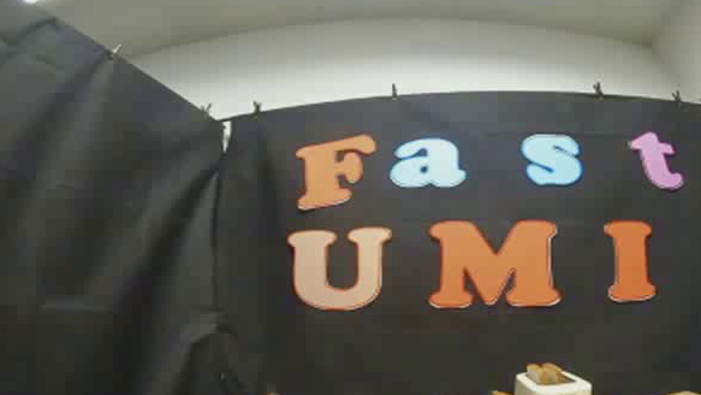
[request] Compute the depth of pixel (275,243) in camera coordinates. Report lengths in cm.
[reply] Around 110.5 cm
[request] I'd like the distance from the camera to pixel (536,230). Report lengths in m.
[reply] Around 0.925 m
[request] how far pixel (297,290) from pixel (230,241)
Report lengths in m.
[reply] Around 0.266 m
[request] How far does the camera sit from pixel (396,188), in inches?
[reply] Around 41.9 in
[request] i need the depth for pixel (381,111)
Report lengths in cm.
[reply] Around 116.6 cm
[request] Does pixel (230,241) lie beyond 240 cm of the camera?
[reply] No
